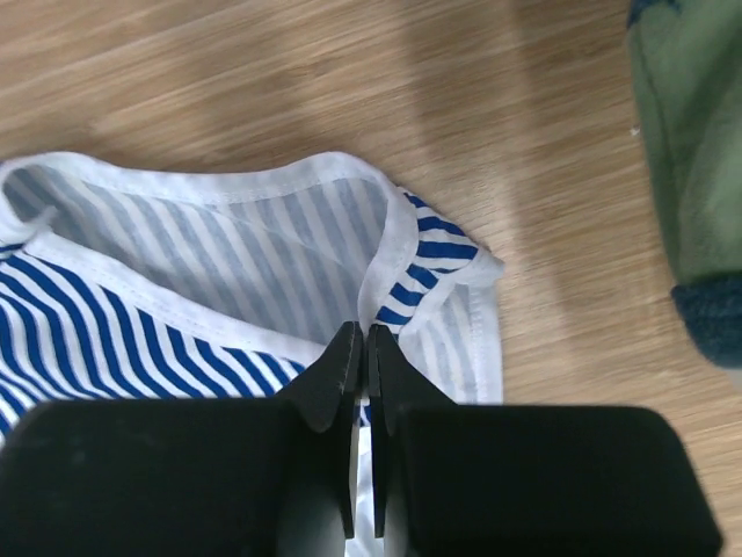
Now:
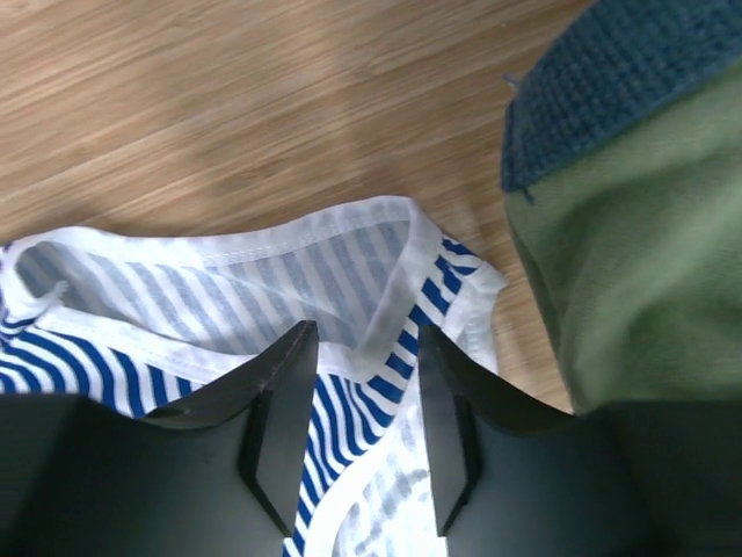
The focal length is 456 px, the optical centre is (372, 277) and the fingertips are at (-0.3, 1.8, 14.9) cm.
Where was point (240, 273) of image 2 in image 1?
[240, 212]
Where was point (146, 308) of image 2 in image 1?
[143, 239]
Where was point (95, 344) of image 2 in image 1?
[84, 279]
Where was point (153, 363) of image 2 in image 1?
[142, 308]
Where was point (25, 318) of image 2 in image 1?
[13, 243]
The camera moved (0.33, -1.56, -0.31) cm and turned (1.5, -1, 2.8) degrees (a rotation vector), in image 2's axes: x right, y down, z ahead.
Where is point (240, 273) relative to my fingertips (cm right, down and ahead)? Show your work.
Match in image 1: (240, 212)
Lens distortion: small
Corrected for the turn = (240, 212) rotated by (-1.5, 1, -2.8) degrees = (246, 231)
Shift in y = 231 - 273 = -42 px
Pixels from centre = 231 - 277 = -46 px
Depth = (focal length * move down - pixels from centre * move ahead) / shift = (456 * (-1.56) - (-46) * (-0.31)) / (-42) = (-711.36 - 14.26) / (-42) = -725.62 / (-42) = 17.3 cm
Right of the camera = (x - centre x) * depth / focal length = (240 - 372) * 17.3 / 456 = -5.0 cm
Down from the camera = (y - centre y) * depth / focal length = (273 - 277) * 17.3 / 456 = -0.2 cm
Offset = (right, down, depth) - fingertips = (-5.0, -0.2, 17.3) - (-0.3, 1.8, 14.9) = (-4.7, -2.0, 2.4) cm
Between the fingers? no
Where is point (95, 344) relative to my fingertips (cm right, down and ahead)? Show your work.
Match in image 1: (84, 279)
Lens distortion: small
Corrected for the turn = (84, 279) rotated by (-1.5, 1, -2.8) degrees = (95, 305)
Shift in y = 305 - 344 = -39 px
Pixels from centre = 305 - 277 = 28 px
Depth = (focal length * move down - pixels from centre * move ahead) / shift = (456 * (-1.56) - 28 * (-0.31)) / (-39) = (-711.36 - (-8.68)) / (-39) = -702.68 / (-39) = 18.0 cm
Right of the camera ~ -11.1 cm
Down from the camera ~ 2.6 cm
Offset = (right, down, depth) - fingertips = (-11.1, 2.6, 18.0) - (-0.3, 1.8, 14.9) = (-10.8, 0.8, 3.1) cm
Between the fingers? no
